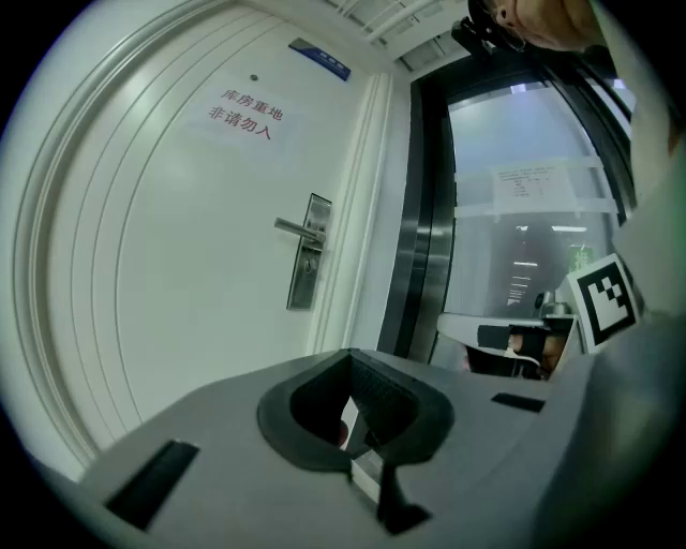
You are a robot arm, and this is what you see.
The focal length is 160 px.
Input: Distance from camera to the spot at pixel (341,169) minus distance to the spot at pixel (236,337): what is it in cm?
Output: 13.5
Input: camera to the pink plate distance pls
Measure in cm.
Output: Can't see any pink plate.
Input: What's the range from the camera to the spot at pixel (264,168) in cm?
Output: 34.8
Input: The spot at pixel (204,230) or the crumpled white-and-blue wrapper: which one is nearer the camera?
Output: Crumpled white-and-blue wrapper not visible.
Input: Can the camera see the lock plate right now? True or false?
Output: True.
